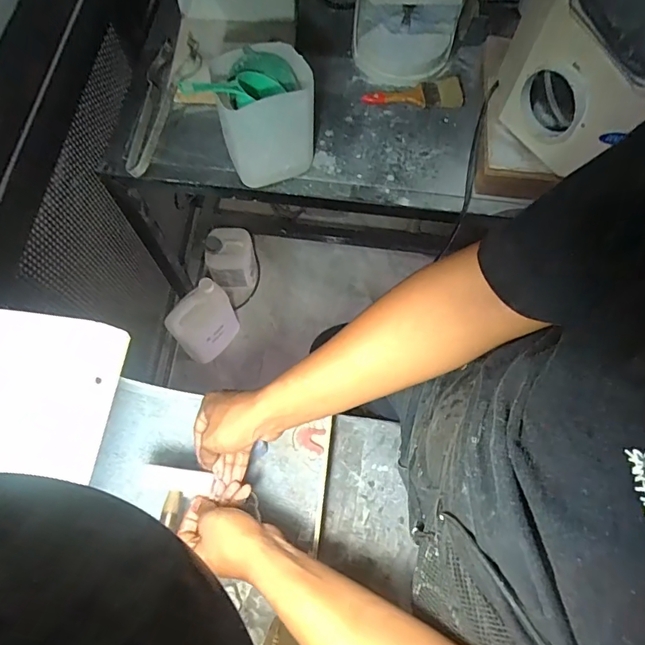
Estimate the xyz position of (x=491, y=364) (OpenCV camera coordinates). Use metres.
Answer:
(0.146, 0.036, 0.389)

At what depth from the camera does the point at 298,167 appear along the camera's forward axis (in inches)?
31.92

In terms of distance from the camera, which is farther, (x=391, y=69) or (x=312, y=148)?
(x=391, y=69)

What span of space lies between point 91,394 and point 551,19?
76.5 cm

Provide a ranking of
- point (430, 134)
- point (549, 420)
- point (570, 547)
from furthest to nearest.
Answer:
point (430, 134)
point (549, 420)
point (570, 547)

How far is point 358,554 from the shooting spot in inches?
23.77

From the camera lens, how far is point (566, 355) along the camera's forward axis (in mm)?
289

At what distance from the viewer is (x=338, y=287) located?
1554 millimetres

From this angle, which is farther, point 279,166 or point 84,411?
point 279,166

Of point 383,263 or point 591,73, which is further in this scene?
point 383,263

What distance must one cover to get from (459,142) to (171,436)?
75.7 cm

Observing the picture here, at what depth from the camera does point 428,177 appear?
0.852m

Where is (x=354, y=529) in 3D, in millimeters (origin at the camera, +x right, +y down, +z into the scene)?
(44, 283, 616)

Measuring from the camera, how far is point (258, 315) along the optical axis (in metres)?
1.520

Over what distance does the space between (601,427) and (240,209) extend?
1.185m

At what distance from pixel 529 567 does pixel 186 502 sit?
0.386 m

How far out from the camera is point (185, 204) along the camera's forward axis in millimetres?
1266

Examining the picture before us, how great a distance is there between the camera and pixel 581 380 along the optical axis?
28.3 cm

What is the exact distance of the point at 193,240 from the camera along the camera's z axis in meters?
1.304

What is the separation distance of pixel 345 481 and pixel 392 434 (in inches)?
3.81

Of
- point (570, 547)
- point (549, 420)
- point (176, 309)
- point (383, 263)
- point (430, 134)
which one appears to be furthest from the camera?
point (383, 263)

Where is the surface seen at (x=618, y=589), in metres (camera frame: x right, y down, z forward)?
(0.163, 0.147, 0.248)

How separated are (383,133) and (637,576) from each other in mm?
813
